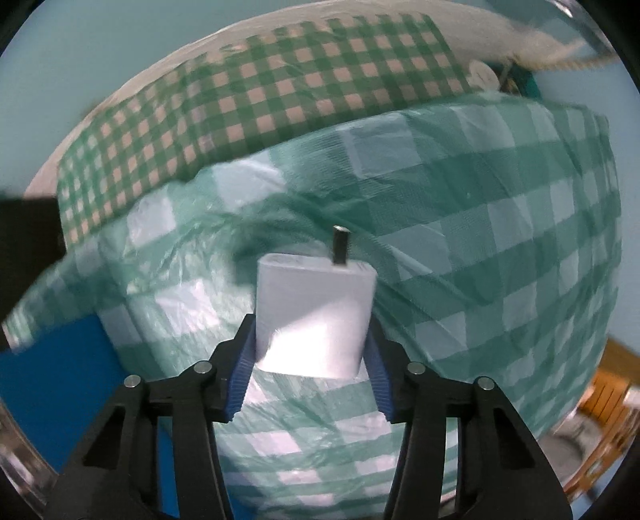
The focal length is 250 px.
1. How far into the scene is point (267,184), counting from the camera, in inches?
4.4 inches
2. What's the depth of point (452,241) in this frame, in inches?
4.5 inches
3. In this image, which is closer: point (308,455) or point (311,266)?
point (311,266)
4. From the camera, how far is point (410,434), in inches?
1.9 inches
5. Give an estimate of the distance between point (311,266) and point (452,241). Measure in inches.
3.0 inches
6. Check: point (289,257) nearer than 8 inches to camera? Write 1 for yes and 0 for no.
1
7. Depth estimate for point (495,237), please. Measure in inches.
4.4 inches
